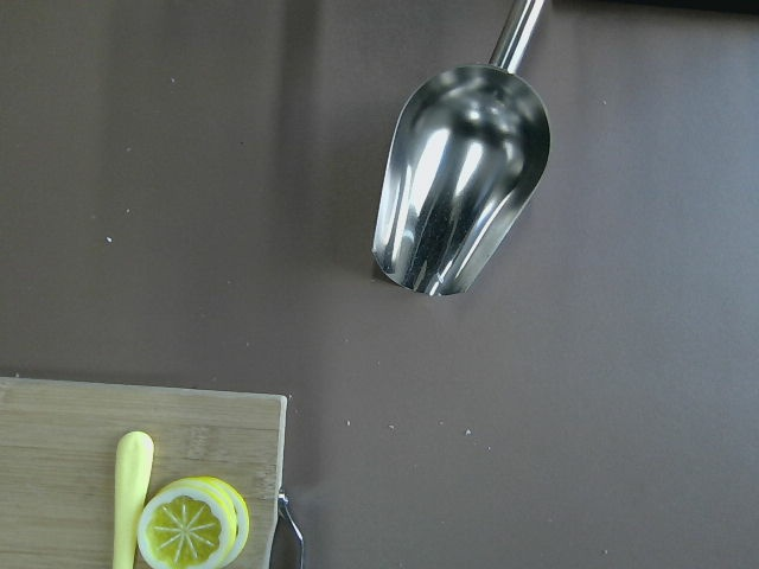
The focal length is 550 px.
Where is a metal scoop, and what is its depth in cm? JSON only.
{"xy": [463, 190], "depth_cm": 35.3}
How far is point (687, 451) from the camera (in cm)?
37.2
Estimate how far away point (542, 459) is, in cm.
37.2
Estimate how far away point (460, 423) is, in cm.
37.3
